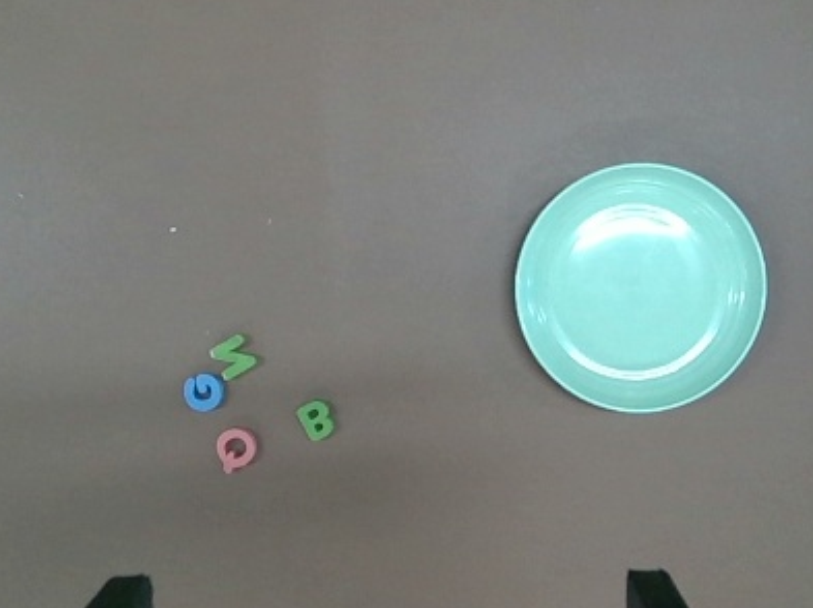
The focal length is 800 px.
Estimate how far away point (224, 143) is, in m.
0.664
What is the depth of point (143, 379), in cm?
67.8
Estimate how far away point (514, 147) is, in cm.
65.5
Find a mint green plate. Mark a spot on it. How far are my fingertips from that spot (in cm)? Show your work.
Where the fingertips would meet: at (390, 586), depth ≈ 16.4 cm
Mint green plate: at (642, 261), depth ≈ 65.3 cm
Forward = object depth - fingertip depth = 65.3 - 16.4 = 48.9 cm
Right of the fingertips ≈ 17.3 cm
Down from the fingertips ≈ -8.7 cm
Straight-line distance = √(forward² + right² + down²) = √(48.9² + 17.3² + (-8.7)²) = 52.6 cm
